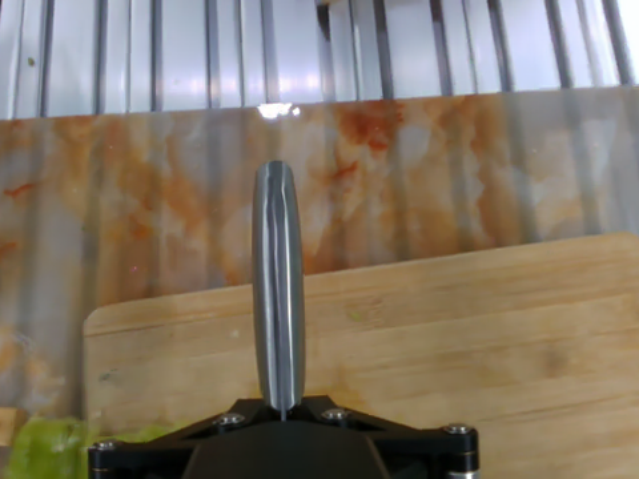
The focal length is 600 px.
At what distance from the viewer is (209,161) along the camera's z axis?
1.332 feet

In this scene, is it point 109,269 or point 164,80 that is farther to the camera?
point 164,80

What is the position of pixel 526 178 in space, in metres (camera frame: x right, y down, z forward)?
(0.135, -0.039, 0.402)

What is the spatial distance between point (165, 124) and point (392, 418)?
0.244 m

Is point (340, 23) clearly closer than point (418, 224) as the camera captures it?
No

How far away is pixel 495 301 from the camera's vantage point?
1.186 feet

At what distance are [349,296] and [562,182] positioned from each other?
0.529 ft

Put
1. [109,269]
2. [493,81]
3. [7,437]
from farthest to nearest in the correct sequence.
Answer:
1. [493,81]
2. [109,269]
3. [7,437]

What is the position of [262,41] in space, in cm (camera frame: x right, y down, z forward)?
(-4.1, -14.2, 43.4)

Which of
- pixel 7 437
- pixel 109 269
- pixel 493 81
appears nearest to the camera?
pixel 7 437

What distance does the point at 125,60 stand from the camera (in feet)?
1.409

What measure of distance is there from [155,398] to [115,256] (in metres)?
0.099

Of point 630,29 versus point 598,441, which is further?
point 630,29

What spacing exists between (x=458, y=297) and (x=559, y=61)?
0.189 m

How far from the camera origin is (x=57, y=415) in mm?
357

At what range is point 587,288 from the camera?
14.33 inches

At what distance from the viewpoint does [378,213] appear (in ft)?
1.297

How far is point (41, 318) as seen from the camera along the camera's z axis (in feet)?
1.229

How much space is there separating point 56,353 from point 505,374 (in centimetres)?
27.1

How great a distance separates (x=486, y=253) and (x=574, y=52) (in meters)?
0.168

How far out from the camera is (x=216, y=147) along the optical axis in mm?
409

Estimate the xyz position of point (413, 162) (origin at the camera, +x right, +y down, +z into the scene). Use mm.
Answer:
(62, -51, 406)

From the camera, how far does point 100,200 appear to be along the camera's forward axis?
0.398m
